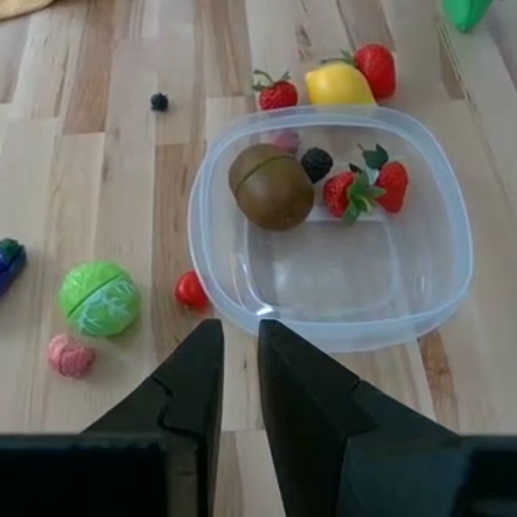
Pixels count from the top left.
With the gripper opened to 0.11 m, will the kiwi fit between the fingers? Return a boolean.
true
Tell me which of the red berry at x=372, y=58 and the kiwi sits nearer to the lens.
the kiwi
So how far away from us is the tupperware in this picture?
0.319 m
